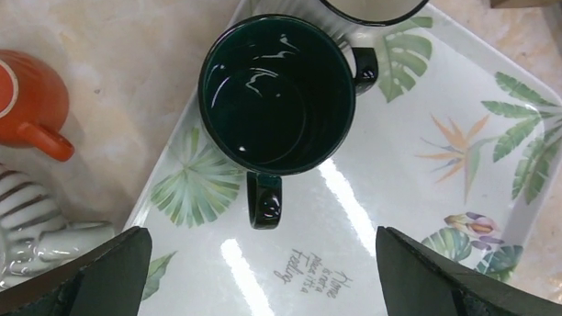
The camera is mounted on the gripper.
So is the dark green ceramic mug at column 280, row 85 left of the fingers, or right of them? Use a full sentence. Relative to my fingers, the dark green ceramic mug at column 280, row 85 is on my right.
So is the orange mug at column 7, row 94 left of the fingers, or right of them? Use a full sentence. Relative to my fingers, the orange mug at column 7, row 94 is on my left.
How far is the dark green ceramic mug at column 280, row 85 beyond where the jaws currently end, along the gripper axis? Use a full sentence. The approach-axis offset between the TCP and the dark green ceramic mug at column 280, row 85 is 0.166 metres.
